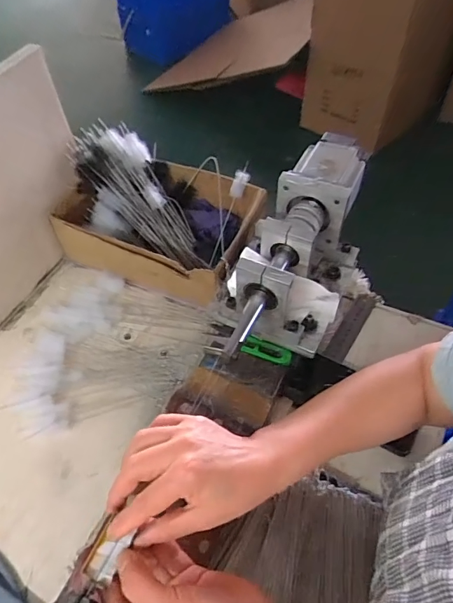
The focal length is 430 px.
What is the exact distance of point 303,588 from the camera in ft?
1.362

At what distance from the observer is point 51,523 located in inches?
18.38

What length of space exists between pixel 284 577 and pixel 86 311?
42.2 centimetres

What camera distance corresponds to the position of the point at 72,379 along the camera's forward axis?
564 millimetres

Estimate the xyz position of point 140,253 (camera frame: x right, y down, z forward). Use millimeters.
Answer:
(-118, -65, 593)

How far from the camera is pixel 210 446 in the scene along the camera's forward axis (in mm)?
326

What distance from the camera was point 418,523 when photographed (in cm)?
29.6

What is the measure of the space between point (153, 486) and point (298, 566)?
21.8 centimetres

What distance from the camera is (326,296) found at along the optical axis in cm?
52.1

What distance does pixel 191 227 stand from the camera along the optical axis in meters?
0.694

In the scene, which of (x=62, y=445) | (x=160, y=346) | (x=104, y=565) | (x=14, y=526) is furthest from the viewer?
(x=160, y=346)

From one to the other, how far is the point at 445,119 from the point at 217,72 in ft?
3.646

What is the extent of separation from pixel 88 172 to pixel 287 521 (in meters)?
0.549

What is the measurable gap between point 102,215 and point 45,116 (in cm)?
15.2

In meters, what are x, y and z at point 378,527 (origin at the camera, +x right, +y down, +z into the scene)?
(0.160, 0.238, 0.448)

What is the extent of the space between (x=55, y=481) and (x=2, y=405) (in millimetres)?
119

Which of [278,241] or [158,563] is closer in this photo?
[158,563]

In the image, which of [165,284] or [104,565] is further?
[165,284]

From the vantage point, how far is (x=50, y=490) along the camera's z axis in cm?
48.6

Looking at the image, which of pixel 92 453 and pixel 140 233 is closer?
pixel 92 453

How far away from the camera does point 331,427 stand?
14.22 inches

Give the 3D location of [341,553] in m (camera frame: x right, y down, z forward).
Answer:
(0.119, 0.261, 0.436)

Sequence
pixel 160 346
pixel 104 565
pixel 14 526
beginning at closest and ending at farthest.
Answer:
pixel 104 565
pixel 14 526
pixel 160 346
